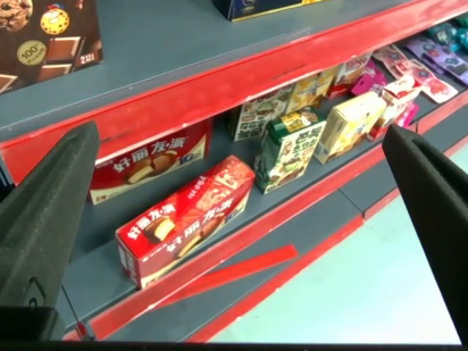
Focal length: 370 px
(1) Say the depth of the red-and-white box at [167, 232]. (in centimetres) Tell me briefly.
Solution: The red-and-white box at [167, 232] is at a depth of 59.4cm.
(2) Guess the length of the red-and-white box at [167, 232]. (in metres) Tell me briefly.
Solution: The length of the red-and-white box at [167, 232] is about 0.273m.
